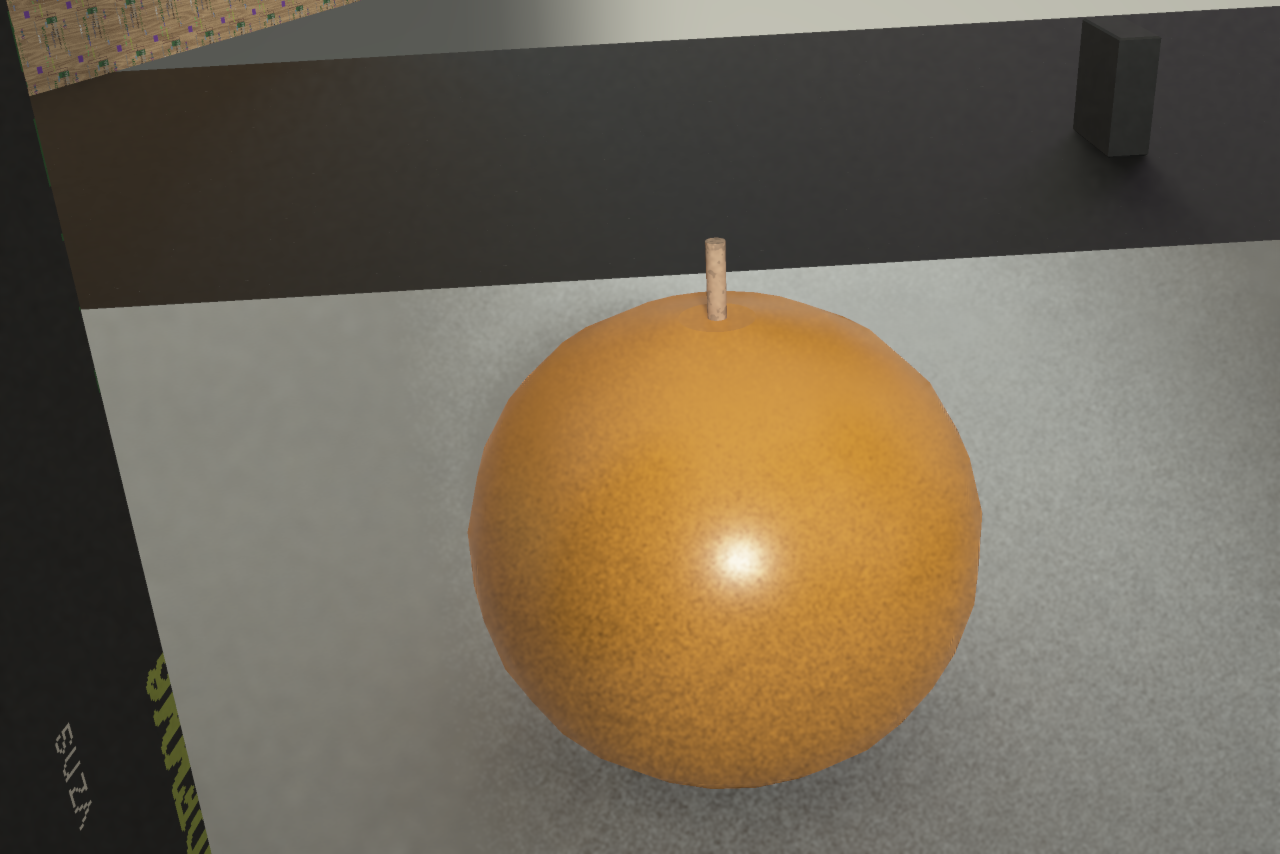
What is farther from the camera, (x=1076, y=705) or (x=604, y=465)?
(x=1076, y=705)

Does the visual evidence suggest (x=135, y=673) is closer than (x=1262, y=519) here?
Yes

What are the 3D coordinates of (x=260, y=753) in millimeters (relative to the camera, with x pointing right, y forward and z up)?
(-55, 205, -48)

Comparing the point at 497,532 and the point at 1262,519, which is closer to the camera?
the point at 497,532

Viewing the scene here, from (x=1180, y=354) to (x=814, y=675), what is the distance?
189 mm

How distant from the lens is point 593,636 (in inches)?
6.46

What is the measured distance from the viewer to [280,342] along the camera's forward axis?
0.348 m

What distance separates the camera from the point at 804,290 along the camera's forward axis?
363 millimetres

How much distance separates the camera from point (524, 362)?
0.329 meters

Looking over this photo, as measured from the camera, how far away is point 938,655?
0.174m

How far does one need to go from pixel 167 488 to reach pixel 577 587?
0.479ft

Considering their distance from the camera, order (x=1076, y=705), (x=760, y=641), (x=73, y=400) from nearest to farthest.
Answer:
1. (x=73, y=400)
2. (x=760, y=641)
3. (x=1076, y=705)

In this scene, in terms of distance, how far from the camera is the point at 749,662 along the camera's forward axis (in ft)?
0.526

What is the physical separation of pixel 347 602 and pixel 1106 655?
0.408 ft

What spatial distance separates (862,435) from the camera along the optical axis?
0.165 m

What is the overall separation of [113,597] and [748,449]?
0.070 m

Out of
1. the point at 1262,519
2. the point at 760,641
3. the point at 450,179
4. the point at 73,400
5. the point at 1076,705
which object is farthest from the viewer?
the point at 450,179

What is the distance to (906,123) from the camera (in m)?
3.248

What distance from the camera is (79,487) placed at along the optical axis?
0.129 meters

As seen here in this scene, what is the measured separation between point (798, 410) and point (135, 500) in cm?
16.4

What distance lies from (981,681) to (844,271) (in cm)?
18.1

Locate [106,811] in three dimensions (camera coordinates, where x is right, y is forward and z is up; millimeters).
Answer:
(-51, 134, -37)

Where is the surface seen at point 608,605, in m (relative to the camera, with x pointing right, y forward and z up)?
(-0.004, 0.162, -0.021)
